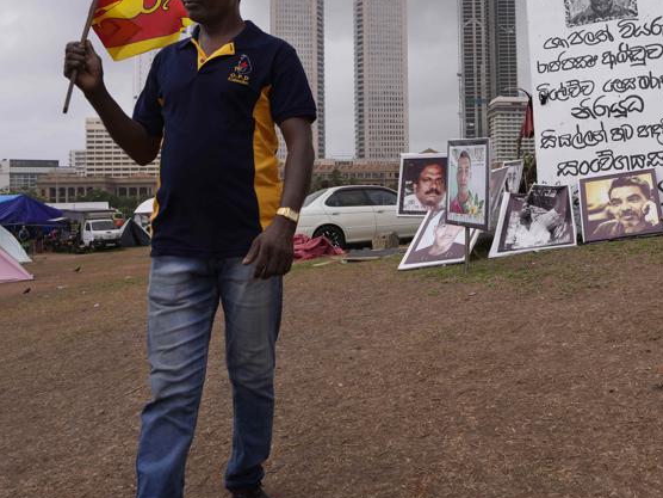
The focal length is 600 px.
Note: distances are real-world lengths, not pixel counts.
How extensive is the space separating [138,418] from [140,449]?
1.67 m

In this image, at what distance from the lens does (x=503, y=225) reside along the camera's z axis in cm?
727

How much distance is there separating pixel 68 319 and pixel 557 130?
6229mm

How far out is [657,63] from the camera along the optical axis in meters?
7.04

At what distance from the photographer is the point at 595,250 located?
643cm

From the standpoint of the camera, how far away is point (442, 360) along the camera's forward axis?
3.59 meters

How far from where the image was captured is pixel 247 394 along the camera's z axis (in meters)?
1.95

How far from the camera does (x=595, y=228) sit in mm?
6999

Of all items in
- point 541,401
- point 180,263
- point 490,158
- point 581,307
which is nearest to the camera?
point 180,263

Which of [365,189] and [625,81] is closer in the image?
[625,81]

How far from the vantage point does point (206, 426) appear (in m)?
3.05

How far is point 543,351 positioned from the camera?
346 centimetres

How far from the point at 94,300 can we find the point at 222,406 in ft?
18.8

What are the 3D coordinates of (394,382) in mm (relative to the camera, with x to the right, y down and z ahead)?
(353, 731, 3328)

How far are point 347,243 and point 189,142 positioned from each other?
9.97 metres

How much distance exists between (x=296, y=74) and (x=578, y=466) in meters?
1.70

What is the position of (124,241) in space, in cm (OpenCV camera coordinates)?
(-926, -38, 2823)

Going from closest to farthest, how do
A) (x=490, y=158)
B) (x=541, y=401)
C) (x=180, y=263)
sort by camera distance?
(x=180, y=263)
(x=541, y=401)
(x=490, y=158)

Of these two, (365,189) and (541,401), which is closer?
(541,401)

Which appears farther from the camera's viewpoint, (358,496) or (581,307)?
(581,307)

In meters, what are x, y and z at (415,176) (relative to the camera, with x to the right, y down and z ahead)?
(1.34, -1.15, 9.35)

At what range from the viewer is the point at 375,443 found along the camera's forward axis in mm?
2601

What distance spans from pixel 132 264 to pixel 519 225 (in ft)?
38.4
